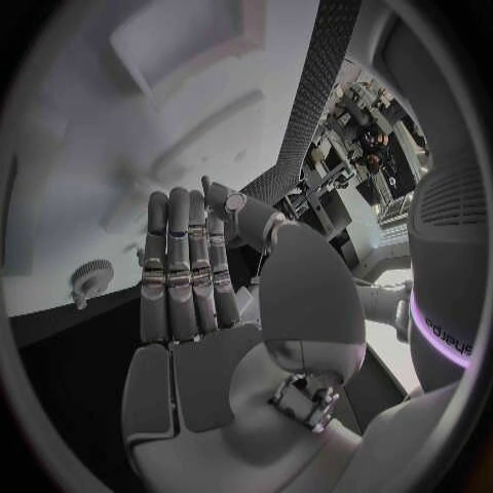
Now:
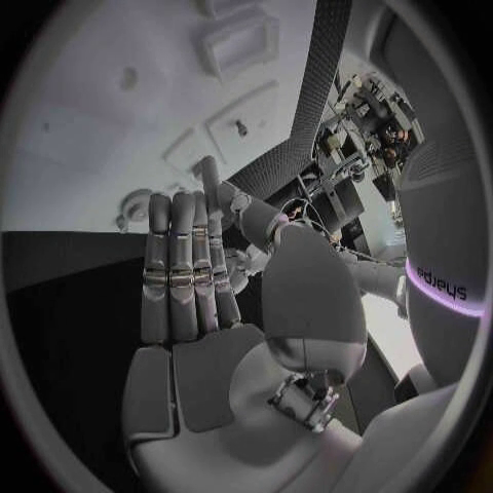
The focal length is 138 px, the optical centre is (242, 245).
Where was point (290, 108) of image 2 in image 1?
[279, 129]
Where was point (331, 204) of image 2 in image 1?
[318, 219]
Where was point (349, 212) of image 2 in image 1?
[336, 223]
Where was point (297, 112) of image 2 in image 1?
[287, 133]
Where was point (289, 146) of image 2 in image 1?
[276, 171]
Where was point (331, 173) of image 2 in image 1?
[316, 186]
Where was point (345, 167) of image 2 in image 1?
[330, 179]
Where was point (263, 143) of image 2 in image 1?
[246, 174]
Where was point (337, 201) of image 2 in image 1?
[324, 215]
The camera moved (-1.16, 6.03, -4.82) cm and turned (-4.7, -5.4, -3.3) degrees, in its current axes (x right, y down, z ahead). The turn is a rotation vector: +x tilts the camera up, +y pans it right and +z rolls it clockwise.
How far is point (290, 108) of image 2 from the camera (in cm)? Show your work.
In image 1: (279, 129)
Lens distortion: too large to triangulate
Depth ≈ 19.5 cm
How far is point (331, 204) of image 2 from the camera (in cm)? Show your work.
In image 1: (318, 219)
Lens distortion: too large to triangulate
Depth ≈ 108.3 cm
